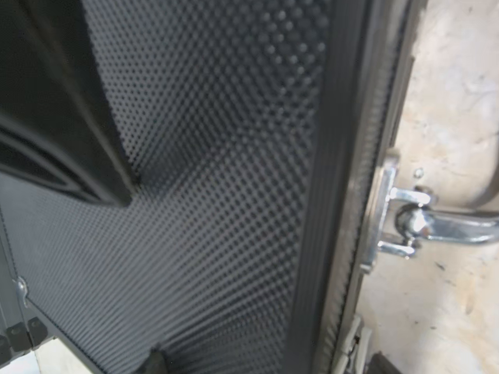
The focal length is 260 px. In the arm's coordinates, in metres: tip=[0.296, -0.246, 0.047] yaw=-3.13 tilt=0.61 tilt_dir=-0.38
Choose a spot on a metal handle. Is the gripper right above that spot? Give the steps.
Metal handle: pixel (452, 224)
Going straight down, the gripper lands at: (298, 305)
Offset right in the image ≈ 0.052 m
Offset up in the image ≈ 0.049 m
Image right, in the arm's axes = (cos(yaw), sin(yaw)) = (cos(-3.13), sin(-3.13)) = (-1.000, -0.012)
Image up, in the arm's axes = (-sin(yaw), cos(yaw)) = (0.012, -1.000)
Move = offset right × image right + offset up × image up = 0.052 × (-1.000, -0.012) + 0.049 × (0.012, -1.000) = (-0.051, -0.050) m
New position = tip + move = (0.296, -0.246) + (-0.051, -0.050) = (0.245, -0.296) m
Distance to move = √((-0.051)² + (-0.050)²) = 0.071 m
Lined up (within 0.02 m)? 0.071 ≥ 0.02, so no
